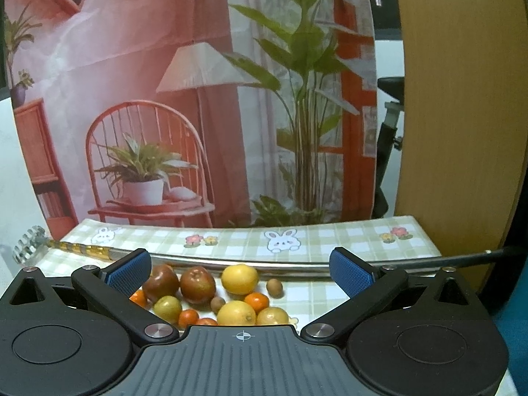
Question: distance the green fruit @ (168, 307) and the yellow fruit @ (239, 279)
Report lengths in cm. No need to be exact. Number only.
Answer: 12

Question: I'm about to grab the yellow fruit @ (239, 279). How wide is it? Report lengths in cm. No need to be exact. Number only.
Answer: 6

